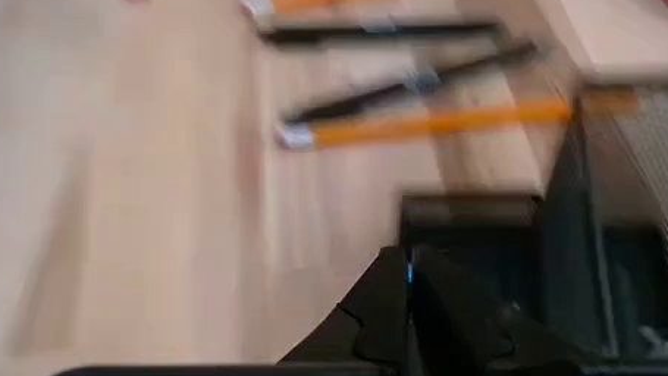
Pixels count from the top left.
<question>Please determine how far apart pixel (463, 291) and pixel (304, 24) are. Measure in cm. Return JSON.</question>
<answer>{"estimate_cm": 24.3}</answer>
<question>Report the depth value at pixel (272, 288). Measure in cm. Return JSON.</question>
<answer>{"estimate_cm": 21.6}</answer>
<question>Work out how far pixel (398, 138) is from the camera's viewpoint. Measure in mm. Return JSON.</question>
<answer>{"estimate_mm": 238}</answer>
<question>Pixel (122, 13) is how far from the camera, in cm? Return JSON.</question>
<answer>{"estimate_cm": 33.4}</answer>
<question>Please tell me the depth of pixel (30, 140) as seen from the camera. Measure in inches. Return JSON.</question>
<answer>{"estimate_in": 11.6}</answer>
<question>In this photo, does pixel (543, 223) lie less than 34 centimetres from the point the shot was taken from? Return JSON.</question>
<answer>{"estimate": true}</answer>
